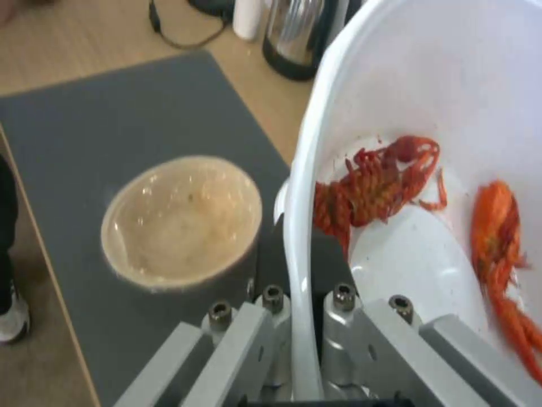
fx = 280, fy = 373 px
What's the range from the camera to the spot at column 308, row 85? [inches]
28.0

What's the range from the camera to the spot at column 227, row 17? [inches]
28.6

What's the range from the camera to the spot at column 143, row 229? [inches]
14.9

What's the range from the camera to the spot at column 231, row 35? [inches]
27.7

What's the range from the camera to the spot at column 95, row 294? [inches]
14.1

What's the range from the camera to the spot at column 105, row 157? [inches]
17.7

